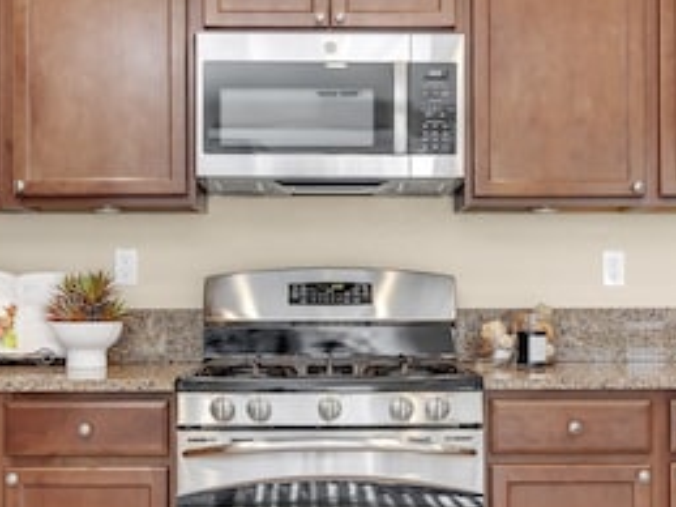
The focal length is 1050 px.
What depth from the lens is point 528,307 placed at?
10.8 ft

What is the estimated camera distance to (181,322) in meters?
3.25

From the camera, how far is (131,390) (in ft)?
8.85

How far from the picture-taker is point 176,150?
9.69 feet

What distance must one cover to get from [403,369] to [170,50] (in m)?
1.10

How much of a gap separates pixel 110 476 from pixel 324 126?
1.11 meters

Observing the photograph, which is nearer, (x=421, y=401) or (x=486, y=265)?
(x=421, y=401)

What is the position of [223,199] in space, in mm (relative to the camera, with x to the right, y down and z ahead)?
(-362, -167, 3303)

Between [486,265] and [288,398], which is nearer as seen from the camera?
[288,398]

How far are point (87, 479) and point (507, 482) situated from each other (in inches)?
42.7

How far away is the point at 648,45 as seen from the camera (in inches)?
118

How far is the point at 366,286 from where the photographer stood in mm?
3215

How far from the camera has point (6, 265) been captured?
3280 mm

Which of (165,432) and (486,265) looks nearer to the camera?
(165,432)

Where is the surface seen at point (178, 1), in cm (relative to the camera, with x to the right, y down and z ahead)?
(-45, -71, 296)

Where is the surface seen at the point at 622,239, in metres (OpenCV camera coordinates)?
(0.90, -0.04, 3.33)

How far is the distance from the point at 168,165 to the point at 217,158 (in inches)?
5.8

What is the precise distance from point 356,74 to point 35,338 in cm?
123

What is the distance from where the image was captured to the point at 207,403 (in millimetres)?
2653

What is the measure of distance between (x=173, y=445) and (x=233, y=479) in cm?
18

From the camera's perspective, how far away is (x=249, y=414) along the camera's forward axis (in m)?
2.65
